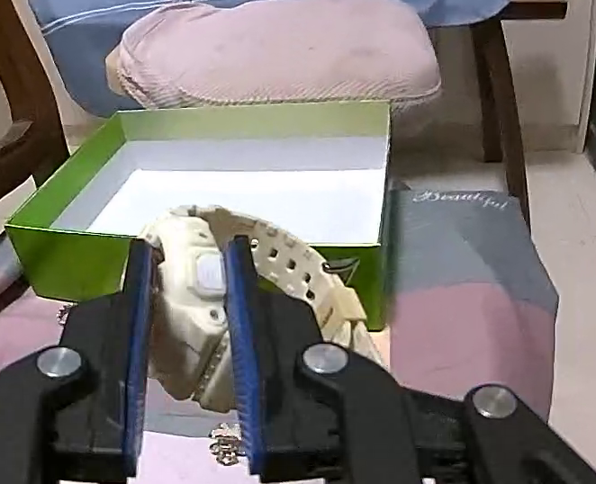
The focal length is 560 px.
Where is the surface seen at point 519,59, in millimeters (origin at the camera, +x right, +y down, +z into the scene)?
(534, -391, 1177)

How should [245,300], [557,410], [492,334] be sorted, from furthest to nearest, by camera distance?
[557,410]
[492,334]
[245,300]

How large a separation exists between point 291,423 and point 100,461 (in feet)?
0.090

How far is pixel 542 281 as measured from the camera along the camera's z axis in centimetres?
41.3

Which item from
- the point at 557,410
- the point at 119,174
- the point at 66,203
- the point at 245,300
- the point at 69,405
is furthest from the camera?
the point at 557,410

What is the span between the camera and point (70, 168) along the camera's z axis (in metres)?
0.458

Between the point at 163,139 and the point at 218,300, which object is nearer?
the point at 218,300

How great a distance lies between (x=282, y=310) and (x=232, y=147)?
44.4cm

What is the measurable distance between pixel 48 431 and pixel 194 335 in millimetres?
49

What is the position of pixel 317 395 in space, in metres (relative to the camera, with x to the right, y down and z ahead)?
(0.004, 0.024, 0.084)

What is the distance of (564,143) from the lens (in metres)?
1.293

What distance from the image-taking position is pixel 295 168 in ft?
1.725

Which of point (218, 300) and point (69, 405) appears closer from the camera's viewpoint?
point (69, 405)

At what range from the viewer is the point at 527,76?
119.9cm

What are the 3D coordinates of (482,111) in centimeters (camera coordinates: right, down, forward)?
(43.6, -28.2, 122.0)

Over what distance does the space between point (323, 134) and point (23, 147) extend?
0.911 ft

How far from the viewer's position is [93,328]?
0.303ft

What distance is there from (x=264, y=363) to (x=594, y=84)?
138.5 centimetres

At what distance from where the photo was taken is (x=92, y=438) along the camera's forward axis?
71 millimetres

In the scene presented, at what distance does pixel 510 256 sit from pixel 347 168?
17.8 cm

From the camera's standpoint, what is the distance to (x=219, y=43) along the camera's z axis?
25.40 inches

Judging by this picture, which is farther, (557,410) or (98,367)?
(557,410)

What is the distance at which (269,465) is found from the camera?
0.248ft
